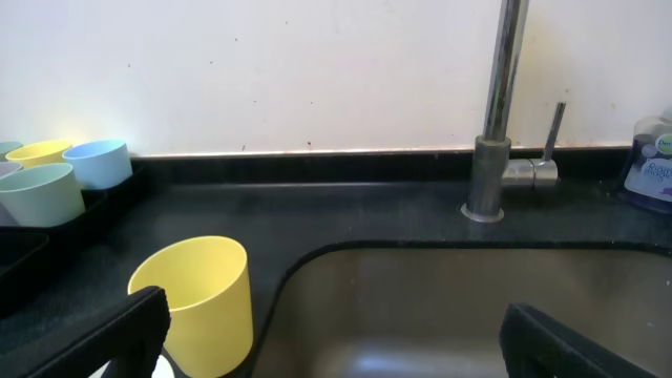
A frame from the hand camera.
For the slowest grab of the yellow cup at (196, 268), should the gripper parked at the right or left edge of the picture be used?
=> Right.
Spin the picture a full turn in its own plane. Which side of the green cup at (40, 194) is the yellow cup at (196, 268) on then, right or left?
=> Right.
Which image direction, right or left, takes a centred tool toward the faucet at (498, 172)?
=> Right.
To drag a selection box from the center of the yellow cup at (196, 268) to the center of the faucet at (498, 172) in top-origin pixel coordinates, would the y displacement be positive or negative?
=> Negative.
If the green cup at (40, 194) were moved across to the opposite side of the gripper, which way would it go in the image, right or left?
=> Right.
Pushing the faucet at (498, 172) leftward: does that bring it nearer the image centre?
=> Yes.
